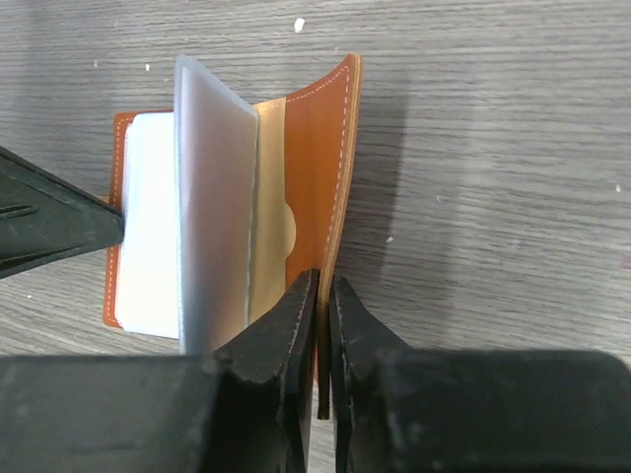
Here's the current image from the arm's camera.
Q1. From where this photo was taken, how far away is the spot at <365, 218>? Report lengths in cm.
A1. 16.5

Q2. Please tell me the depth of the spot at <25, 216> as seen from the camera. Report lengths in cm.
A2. 17.3

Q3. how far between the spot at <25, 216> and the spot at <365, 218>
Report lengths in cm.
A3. 13.6

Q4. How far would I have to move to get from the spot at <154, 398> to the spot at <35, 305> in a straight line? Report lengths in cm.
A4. 25.0

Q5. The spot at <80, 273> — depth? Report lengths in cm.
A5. 22.3

